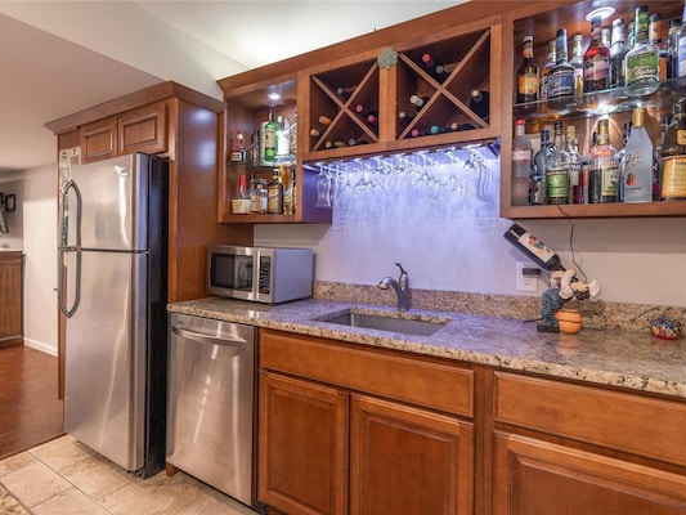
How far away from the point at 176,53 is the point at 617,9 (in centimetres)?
201

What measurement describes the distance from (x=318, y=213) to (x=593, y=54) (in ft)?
4.56

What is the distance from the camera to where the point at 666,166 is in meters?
1.36

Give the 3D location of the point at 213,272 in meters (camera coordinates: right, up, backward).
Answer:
(-0.75, -0.09, -2.22)

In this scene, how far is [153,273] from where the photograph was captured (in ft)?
6.58

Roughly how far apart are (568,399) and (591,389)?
0.22ft

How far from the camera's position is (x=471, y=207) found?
193 centimetres

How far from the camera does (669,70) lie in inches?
55.1

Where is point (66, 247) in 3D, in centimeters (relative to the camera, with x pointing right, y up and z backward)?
(-164, 6, -224)

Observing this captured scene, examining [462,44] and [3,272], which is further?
[3,272]

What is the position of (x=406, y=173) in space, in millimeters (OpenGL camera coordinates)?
(329, 443, -2052)

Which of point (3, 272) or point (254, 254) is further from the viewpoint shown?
point (3, 272)

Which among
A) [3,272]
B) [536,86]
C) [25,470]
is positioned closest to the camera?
[536,86]

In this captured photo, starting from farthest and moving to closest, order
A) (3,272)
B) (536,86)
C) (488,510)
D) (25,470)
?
1. (3,272)
2. (25,470)
3. (536,86)
4. (488,510)

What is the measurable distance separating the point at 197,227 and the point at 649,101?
212cm

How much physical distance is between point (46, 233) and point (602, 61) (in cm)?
508

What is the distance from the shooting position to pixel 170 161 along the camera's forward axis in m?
2.06

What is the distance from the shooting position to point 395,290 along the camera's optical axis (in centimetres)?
193

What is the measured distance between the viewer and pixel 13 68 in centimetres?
185

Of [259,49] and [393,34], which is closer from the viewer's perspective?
[393,34]

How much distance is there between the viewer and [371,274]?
7.26 feet

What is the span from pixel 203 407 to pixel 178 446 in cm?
31

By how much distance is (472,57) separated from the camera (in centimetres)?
164
